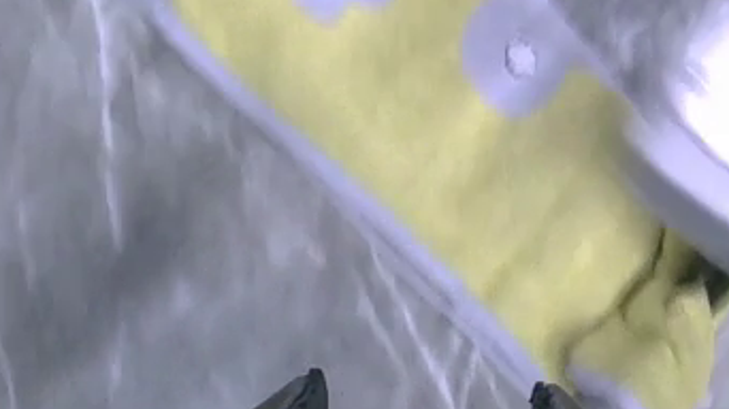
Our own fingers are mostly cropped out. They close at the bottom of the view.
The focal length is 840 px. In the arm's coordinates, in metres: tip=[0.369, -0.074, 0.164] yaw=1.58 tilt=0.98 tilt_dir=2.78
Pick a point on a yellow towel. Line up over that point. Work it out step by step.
Yellow towel: pixel (444, 148)
Going straight down, the gripper lands at: (231, 354)
Gap right in the image ≈ 0.081 m
Gap up in the image ≈ 0.078 m
Image right, in the arm's axes = (cos(yaw), sin(yaw)) = (cos(1.58), sin(1.58)) = (-0.009, 1.000)
Image up, in the arm's axes = (-sin(yaw), cos(yaw)) = (-1.000, -0.009)
Move = gap right × image right + gap up × image up = 0.081 × (-0.009, 1.000) + 0.078 × (-1.000, -0.009) = (-0.079, 0.080) m
Target = tip + move = (0.369, -0.074) + (-0.079, 0.080) = (0.290, 0.006) m
Length of the move = √((-0.079)² + 0.080²) = 0.112 m
Lined up before the move (within 0.02 m)? 0.112 ≥ 0.02, so no
